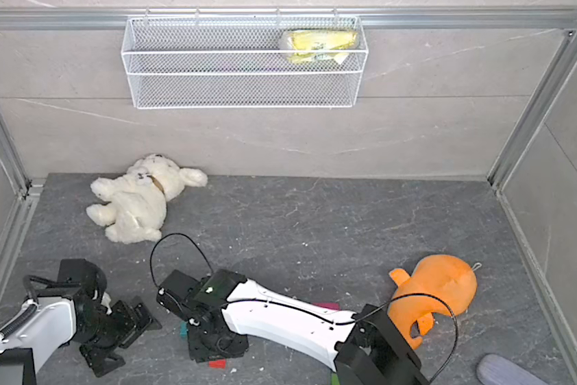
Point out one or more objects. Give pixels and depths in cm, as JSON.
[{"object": "white plush dog", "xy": [131, 209], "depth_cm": 104.3}]
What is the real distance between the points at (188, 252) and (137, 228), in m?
0.125
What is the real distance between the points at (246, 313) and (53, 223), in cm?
66.9
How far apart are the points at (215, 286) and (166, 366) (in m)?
0.298
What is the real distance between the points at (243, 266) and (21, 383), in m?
0.650
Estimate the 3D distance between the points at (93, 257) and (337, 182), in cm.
60.6
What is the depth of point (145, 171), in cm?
112.3
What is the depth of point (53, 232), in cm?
114.3
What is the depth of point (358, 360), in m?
0.559
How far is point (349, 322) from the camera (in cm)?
59.2
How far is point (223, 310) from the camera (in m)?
0.678
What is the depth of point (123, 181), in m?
1.080
